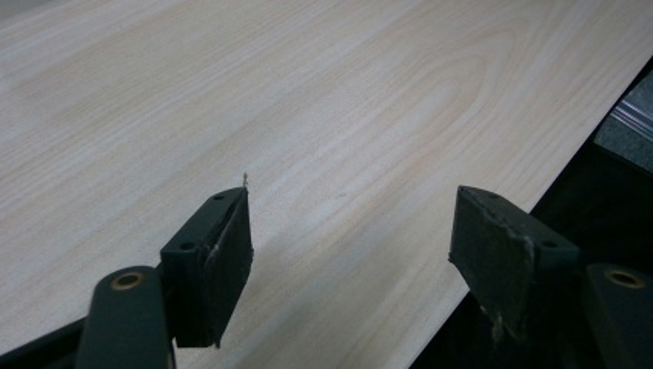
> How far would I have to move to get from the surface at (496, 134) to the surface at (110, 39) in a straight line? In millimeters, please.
182 millimeters
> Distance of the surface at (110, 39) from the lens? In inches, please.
6.0 inches
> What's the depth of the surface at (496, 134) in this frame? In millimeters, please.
149 millimeters
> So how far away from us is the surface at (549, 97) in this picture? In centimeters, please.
16.3 centimeters
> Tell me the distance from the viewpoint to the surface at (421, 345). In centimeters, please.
10.8 centimeters
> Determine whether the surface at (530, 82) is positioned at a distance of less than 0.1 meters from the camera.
Nope
